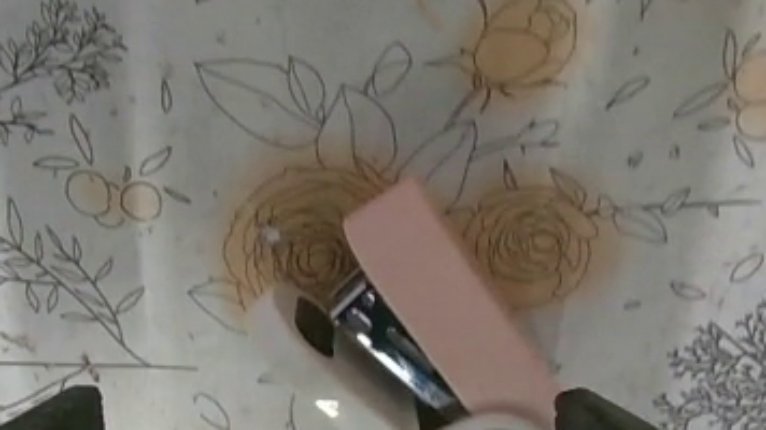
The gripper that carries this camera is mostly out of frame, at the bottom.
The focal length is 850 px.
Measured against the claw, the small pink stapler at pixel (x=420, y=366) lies right.
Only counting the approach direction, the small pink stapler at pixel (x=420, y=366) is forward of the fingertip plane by 0.010m.
